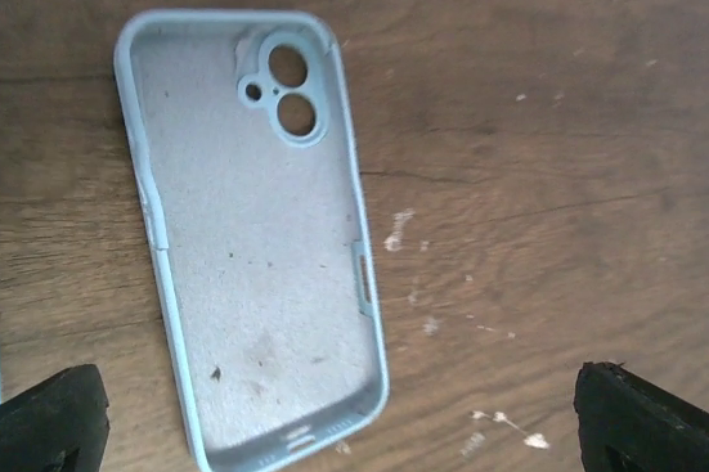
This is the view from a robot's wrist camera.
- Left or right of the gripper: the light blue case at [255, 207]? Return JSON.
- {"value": "left"}
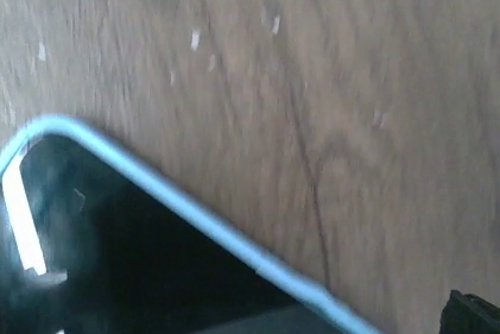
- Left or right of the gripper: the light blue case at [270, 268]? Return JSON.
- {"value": "right"}
